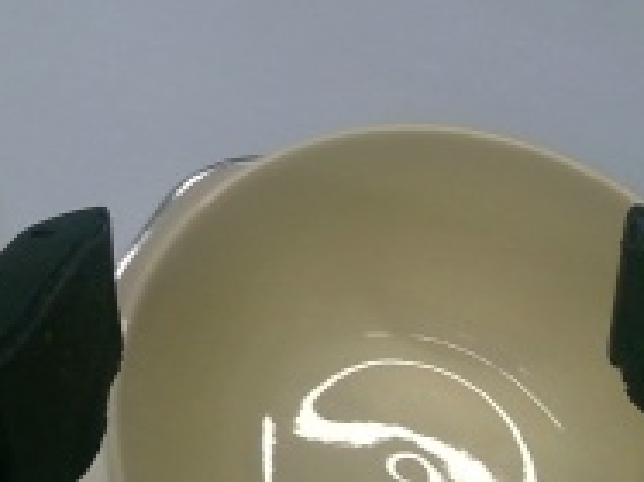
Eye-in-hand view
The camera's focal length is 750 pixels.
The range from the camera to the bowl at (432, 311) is 18.7 cm.
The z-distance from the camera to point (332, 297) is 18.1 cm.
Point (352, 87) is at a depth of 27.4 cm.
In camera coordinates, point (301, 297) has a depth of 17.6 cm.
